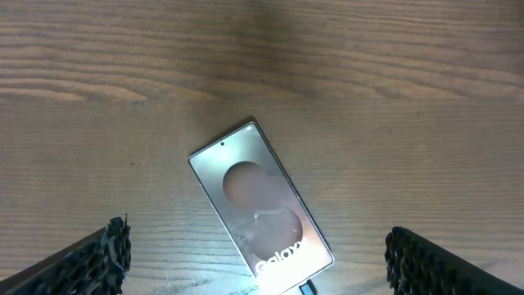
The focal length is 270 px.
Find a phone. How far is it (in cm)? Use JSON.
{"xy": [251, 192], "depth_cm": 26.2}
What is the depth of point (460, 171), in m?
0.289
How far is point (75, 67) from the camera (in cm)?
26.7
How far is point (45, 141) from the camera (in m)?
0.260
